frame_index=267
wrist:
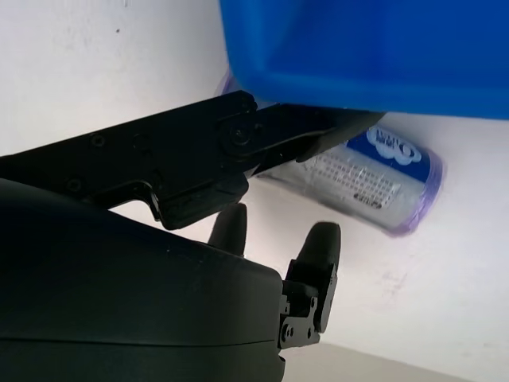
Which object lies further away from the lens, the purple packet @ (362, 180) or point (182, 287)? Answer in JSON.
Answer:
{"value": "purple packet @ (362, 180)"}
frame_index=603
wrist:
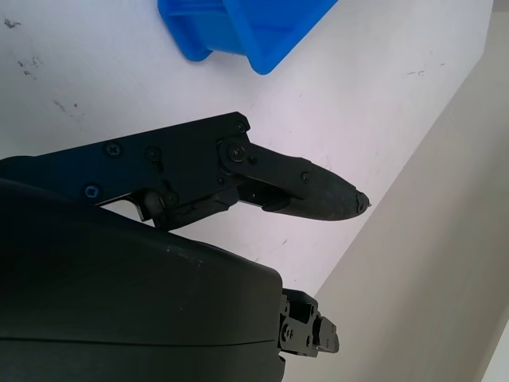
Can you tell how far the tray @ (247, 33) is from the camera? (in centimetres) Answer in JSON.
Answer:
{"value_cm": 16.3}
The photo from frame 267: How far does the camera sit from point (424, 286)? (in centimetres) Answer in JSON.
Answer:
{"value_cm": 27.8}
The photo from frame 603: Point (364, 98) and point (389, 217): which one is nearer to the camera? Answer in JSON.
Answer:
{"value": "point (364, 98)"}
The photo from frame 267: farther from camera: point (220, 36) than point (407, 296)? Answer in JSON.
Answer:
{"value": false}
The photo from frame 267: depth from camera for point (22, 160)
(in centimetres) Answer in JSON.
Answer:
{"value_cm": 6.7}
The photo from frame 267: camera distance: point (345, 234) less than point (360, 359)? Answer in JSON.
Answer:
{"value": true}
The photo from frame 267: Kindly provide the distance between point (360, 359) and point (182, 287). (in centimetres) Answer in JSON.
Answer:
{"value_cm": 47.5}
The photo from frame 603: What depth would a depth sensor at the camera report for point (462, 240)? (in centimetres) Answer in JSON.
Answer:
{"value_cm": 62.3}
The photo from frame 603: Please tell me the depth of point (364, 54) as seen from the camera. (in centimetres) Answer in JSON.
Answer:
{"value_cm": 38.4}
